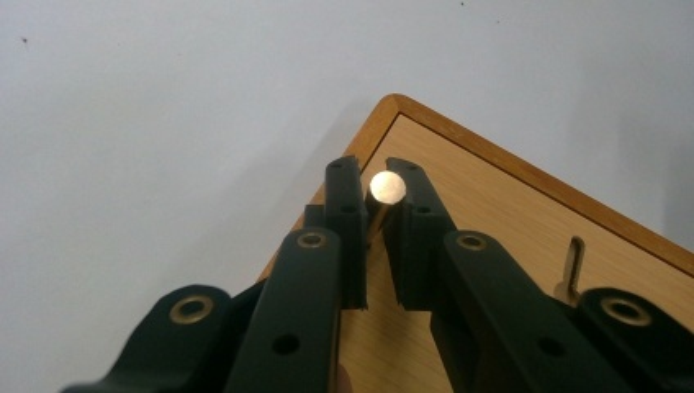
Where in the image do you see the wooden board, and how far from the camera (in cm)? (506,213), 11.1 centimeters
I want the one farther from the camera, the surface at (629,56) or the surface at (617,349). The surface at (629,56)
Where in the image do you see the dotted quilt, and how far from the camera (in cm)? I can't find the dotted quilt in this picture.
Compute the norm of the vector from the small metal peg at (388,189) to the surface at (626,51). 23.3 centimeters
